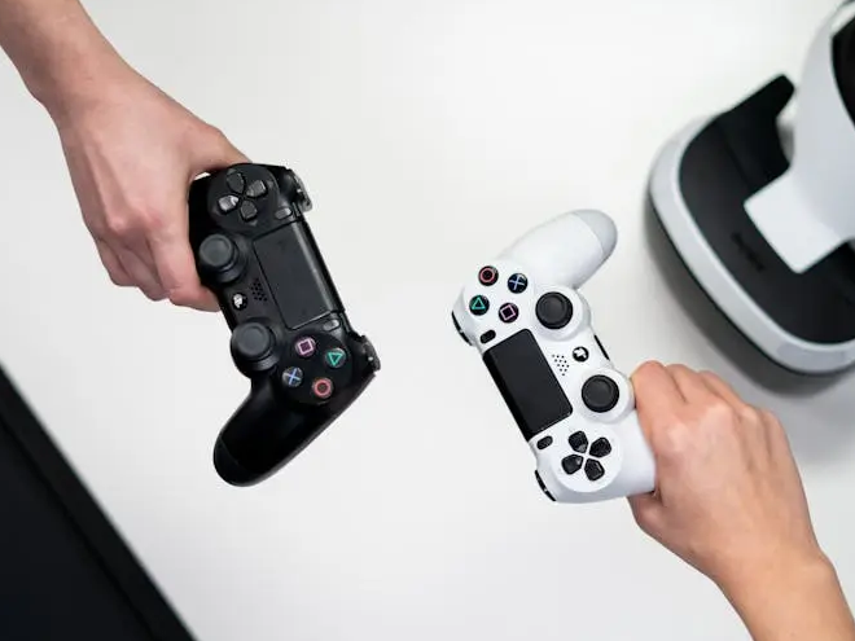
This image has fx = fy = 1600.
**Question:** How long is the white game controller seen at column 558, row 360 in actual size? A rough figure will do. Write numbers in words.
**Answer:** fifteen centimetres

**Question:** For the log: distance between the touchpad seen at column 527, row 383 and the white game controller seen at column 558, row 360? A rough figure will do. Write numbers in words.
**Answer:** two centimetres

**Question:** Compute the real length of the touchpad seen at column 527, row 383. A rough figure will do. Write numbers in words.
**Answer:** five centimetres

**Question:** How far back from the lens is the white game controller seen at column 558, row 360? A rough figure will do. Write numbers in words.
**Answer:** eighty-seven centimetres

